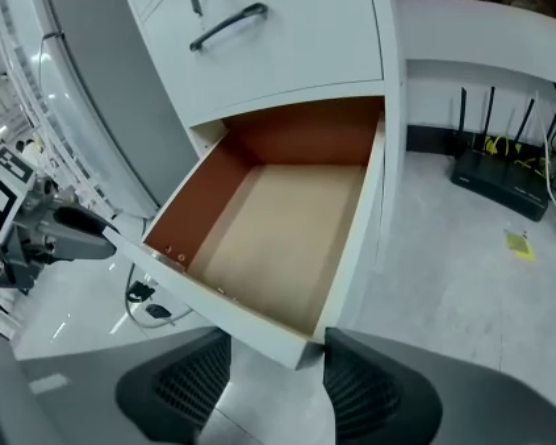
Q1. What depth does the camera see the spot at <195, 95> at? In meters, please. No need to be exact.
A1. Its depth is about 0.25m.

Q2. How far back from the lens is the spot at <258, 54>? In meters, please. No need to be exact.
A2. The depth is 0.17m.

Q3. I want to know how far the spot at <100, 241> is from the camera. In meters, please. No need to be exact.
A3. Roughly 0.18m.

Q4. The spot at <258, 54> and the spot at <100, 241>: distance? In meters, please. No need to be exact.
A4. About 0.27m.

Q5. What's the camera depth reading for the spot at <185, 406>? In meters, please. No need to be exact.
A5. The spot at <185, 406> sits about 0.06m away.

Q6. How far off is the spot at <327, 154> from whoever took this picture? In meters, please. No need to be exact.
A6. Somewhere near 0.32m.

